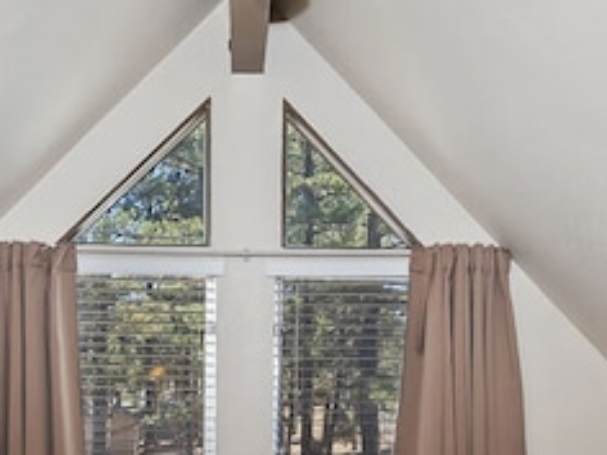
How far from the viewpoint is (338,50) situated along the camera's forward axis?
345 centimetres

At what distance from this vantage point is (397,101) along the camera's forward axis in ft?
10.9

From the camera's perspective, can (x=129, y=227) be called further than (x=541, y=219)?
Yes

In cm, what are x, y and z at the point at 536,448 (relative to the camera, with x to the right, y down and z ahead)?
(104, 99, 343)

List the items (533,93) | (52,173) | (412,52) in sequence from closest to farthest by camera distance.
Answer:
(533,93) < (412,52) < (52,173)

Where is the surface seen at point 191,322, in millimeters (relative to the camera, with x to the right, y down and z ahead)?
(-509, 438, 3503)

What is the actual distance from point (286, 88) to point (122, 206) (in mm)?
918

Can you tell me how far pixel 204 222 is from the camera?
358 cm

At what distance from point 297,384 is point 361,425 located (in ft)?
1.16

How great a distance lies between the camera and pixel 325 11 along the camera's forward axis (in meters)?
3.27

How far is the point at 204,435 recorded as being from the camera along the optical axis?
11.2 ft

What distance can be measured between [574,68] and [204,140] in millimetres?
1899

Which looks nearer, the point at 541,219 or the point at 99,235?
the point at 541,219

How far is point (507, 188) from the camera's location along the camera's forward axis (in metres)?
3.04

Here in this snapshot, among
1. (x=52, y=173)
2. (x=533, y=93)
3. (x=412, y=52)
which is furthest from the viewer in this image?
(x=52, y=173)

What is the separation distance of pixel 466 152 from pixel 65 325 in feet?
5.85

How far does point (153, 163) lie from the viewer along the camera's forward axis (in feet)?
11.8

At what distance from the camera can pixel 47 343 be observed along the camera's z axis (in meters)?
3.24

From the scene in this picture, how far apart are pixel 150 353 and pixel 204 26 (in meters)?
1.49

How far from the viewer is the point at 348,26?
3.19 meters

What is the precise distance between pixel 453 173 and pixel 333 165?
576 millimetres

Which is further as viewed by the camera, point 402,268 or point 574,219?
point 402,268

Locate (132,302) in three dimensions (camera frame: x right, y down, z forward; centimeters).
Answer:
(-78, 34, 350)
